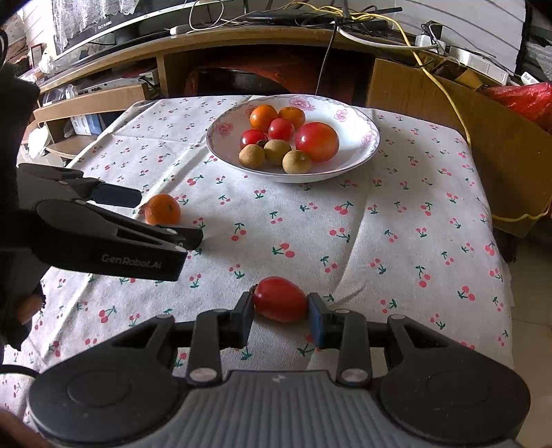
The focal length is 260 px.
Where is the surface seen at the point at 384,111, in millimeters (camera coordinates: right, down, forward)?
(162, -195, 334)

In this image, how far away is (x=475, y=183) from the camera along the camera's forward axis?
0.236 metres

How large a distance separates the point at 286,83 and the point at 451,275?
0.418 metres

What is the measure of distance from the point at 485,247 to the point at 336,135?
0.180 meters

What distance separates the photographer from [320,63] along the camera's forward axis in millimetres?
448

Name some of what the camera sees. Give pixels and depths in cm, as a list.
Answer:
- small oblong red tomato (280,298): 13.5 cm

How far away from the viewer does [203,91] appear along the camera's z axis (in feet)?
1.520

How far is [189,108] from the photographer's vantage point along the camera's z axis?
374 mm

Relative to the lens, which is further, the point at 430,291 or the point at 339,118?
the point at 339,118

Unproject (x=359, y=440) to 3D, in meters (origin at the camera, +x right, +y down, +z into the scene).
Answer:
(0.015, 0.038, 0.036)

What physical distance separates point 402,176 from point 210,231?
0.202 meters

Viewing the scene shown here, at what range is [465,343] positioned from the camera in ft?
0.450

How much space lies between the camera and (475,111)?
0.268 meters

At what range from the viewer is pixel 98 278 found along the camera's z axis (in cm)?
18.5

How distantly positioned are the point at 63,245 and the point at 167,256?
58mm

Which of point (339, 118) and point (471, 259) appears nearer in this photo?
point (471, 259)

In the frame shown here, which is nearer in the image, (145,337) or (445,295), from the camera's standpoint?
(145,337)

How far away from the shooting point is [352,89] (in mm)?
480
